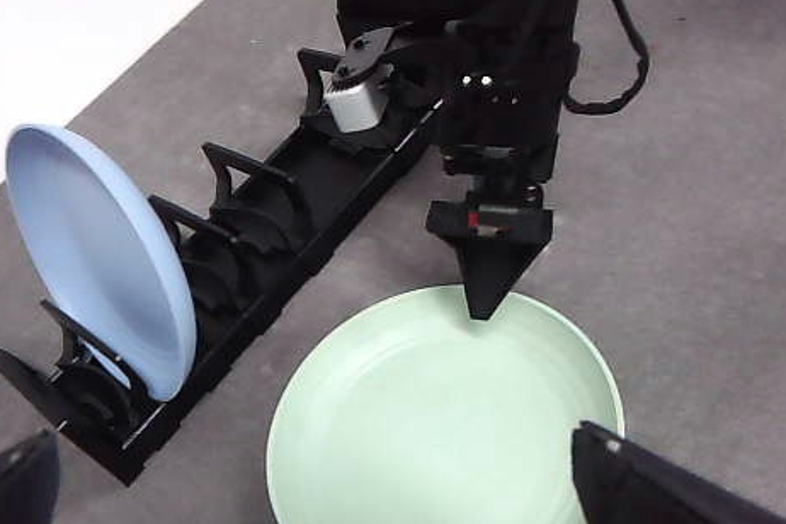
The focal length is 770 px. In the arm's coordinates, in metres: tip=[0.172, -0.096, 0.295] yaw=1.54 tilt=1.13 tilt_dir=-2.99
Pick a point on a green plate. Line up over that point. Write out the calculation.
Green plate: at (441, 465)
Where the gripper would land: below the image
Error right in the image ≈ -0.037 m
Error up in the image ≈ 0.155 m
Image right, in the arm's axes = (cos(yaw), sin(yaw)) = (cos(1.54), sin(1.54)) = (0.031, 1.000)
Image up, in the arm's axes = (-sin(yaw), cos(yaw)) = (-1.000, 0.031)
Move = error right × image right + error up × image up = -0.037 × (0.031, 1.000) + 0.155 × (-1.000, 0.031) = (-0.156, -0.032) m
New position = tip + move = (0.172, -0.096) + (-0.156, -0.032) = (0.016, -0.128) m
Length of the move = √((-0.156)² + (-0.032)²) = 0.159 m
Lined up before the move (within 0.02 m)? 0.159 ≥ 0.02, so no
